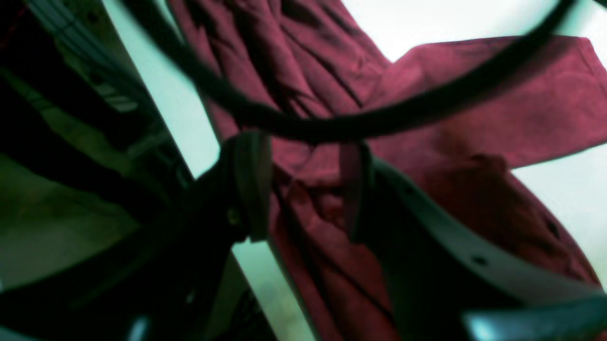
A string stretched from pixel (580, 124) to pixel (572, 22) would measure 11.1 cm.
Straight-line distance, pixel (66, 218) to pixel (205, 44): 132.2 cm.
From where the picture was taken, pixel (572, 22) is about 23.6 cm away.
